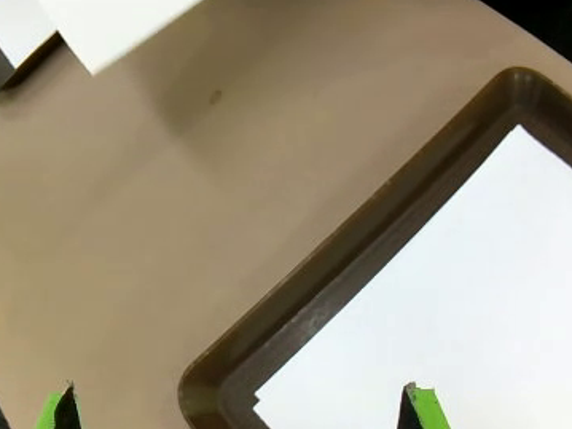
The camera is separated from point [13, 375] by nineteen inches.
The camera is separated from point [5, 359] by twenty inches.
The camera is separated from point [133, 305] by nineteen inches.
The camera is separated from point [110, 225] by twenty-one inches.
